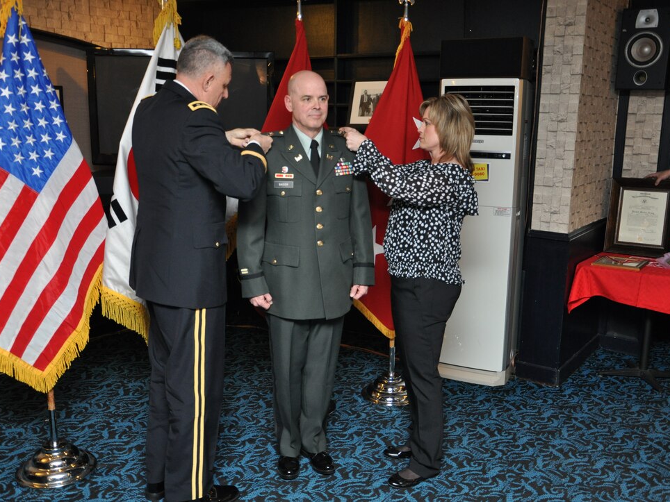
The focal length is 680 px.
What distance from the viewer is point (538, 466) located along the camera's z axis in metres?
2.85

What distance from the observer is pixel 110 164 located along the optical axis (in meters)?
4.28

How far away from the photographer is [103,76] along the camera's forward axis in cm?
406

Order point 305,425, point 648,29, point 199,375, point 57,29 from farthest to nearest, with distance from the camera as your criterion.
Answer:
point 57,29 → point 648,29 → point 305,425 → point 199,375

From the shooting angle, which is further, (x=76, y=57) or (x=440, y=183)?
(x=76, y=57)

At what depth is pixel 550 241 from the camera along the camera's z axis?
366cm

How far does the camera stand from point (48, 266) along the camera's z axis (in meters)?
2.78

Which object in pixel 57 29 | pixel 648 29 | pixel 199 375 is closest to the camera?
pixel 199 375

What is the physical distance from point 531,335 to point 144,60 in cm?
275

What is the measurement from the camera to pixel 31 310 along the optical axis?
2778 millimetres

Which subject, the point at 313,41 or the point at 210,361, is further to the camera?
the point at 313,41

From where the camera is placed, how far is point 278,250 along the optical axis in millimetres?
2582

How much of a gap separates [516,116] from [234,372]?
6.81ft

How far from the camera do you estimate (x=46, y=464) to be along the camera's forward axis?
276 centimetres

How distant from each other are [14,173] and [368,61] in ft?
9.49

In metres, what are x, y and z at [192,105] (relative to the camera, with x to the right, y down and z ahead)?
(-0.48, -0.49, 2.25)

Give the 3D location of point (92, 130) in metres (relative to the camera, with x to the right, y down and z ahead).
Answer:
(-1.49, -0.75, 4.17)

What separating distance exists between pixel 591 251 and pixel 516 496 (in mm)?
1813

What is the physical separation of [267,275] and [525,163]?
5.67 ft

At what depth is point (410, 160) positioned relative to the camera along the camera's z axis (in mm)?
3264

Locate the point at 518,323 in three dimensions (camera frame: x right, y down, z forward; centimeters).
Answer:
(104, 41, 384)

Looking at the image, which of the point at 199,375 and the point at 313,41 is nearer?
the point at 199,375

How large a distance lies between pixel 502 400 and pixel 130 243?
2.04 meters
